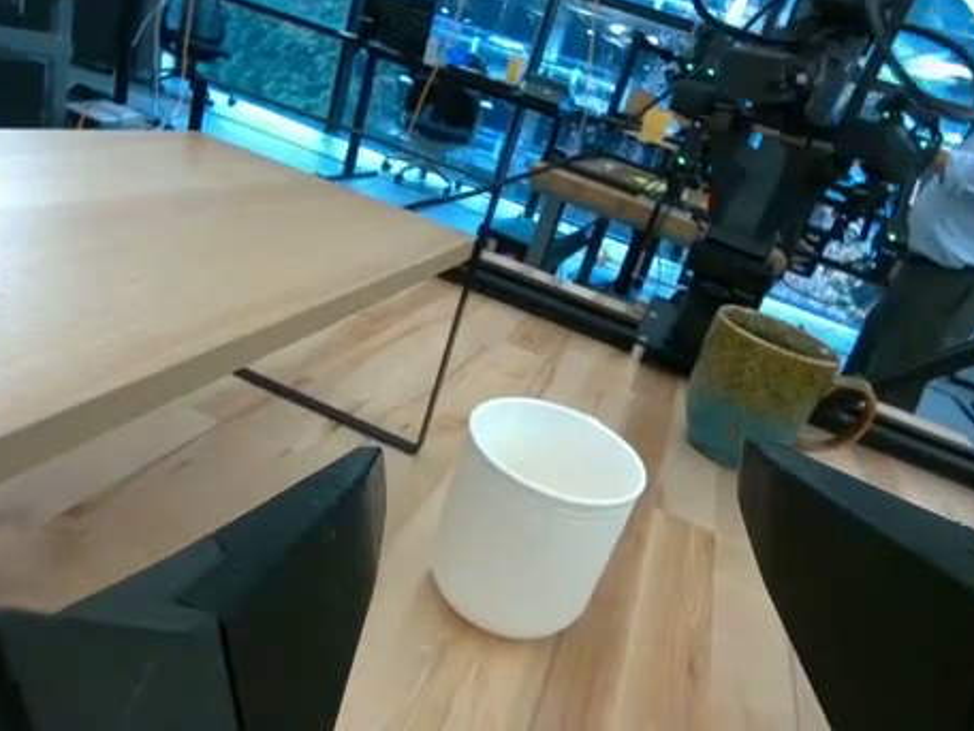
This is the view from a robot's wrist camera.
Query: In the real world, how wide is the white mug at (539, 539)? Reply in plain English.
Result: A gripper closing on the white mug at (539, 539) needs an opening of about 7.9 centimetres.
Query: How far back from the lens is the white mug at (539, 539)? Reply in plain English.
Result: In camera coordinates, the white mug at (539, 539) has a depth of 29.7 centimetres.
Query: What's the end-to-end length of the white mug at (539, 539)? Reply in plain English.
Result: At full length, the white mug at (539, 539) measures close to 11.6 centimetres.
